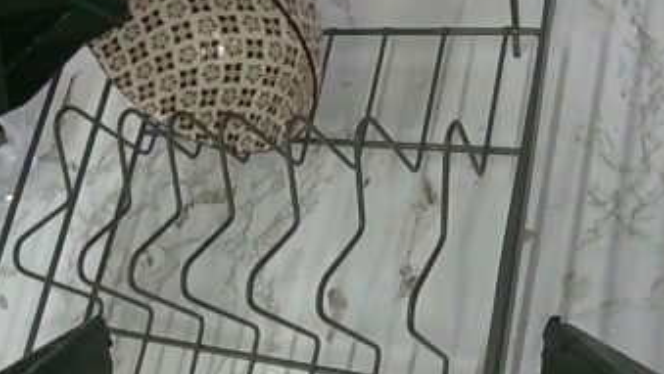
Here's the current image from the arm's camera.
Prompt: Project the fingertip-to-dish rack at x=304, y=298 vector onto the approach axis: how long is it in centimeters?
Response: 14.1 cm.

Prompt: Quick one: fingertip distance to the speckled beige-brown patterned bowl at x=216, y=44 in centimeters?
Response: 21.3 cm.

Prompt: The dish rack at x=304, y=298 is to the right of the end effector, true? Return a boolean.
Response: False

